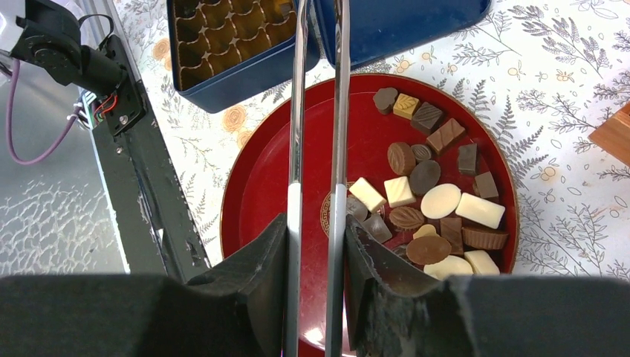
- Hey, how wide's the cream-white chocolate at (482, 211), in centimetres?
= 2.1
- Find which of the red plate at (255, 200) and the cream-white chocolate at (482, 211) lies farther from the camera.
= red plate
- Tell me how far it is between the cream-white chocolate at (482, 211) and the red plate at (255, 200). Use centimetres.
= 24.6
